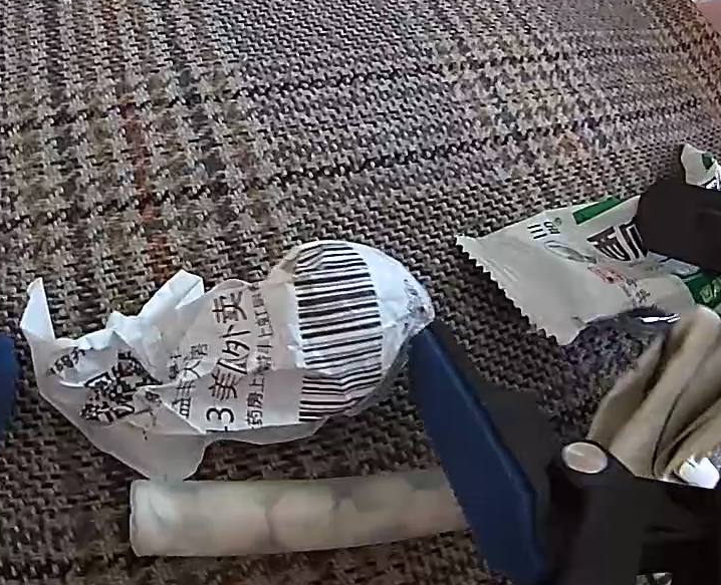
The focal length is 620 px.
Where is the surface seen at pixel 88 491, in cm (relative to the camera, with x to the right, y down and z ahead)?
(-4.9, 4.0, 10.5)

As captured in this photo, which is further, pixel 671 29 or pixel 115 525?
pixel 671 29

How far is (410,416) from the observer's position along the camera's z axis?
130mm

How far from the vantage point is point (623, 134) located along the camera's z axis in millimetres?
188

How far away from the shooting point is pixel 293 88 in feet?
0.51

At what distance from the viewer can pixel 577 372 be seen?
0.481 feet

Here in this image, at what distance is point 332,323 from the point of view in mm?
107

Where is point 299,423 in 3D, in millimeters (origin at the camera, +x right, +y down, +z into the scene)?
(-10, 23, 108)

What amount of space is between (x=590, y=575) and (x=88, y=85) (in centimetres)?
14.9

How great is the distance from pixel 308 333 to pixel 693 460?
0.261 ft

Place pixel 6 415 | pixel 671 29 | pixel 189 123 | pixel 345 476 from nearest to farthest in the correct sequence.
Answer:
pixel 6 415 < pixel 345 476 < pixel 189 123 < pixel 671 29

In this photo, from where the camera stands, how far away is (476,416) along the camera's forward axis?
0.09 metres

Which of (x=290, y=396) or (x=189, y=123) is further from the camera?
(x=189, y=123)

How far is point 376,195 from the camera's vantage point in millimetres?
150

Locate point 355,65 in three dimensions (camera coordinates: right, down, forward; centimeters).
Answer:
(0.0, -6.3, 16.7)

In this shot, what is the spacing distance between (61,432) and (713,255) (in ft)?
0.48

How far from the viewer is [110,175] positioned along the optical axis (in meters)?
0.13

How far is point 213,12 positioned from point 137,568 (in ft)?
0.48

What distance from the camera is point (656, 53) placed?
8.53 inches

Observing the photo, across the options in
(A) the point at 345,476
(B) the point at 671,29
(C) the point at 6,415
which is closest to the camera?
(C) the point at 6,415

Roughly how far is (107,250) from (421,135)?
0.09 meters

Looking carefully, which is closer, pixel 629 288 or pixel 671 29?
pixel 629 288

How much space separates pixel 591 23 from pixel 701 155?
2.61 inches
